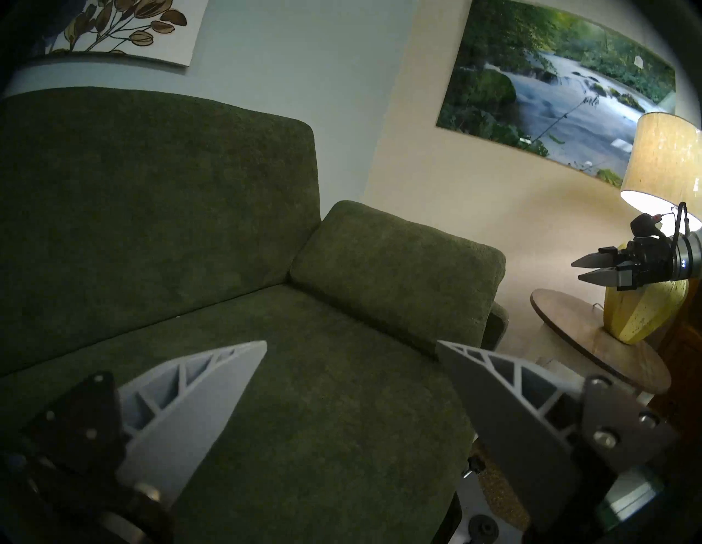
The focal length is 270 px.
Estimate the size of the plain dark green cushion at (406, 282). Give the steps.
True size ≈ 46.9 cm
Opposite edges: (303, 248), (489, 310)
Apparent size = sqrt((489 - 303)^2 + (310 - 248)^2) = 196 px
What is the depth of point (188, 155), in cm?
46.5
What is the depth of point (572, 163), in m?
1.105
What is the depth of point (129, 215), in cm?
39.0
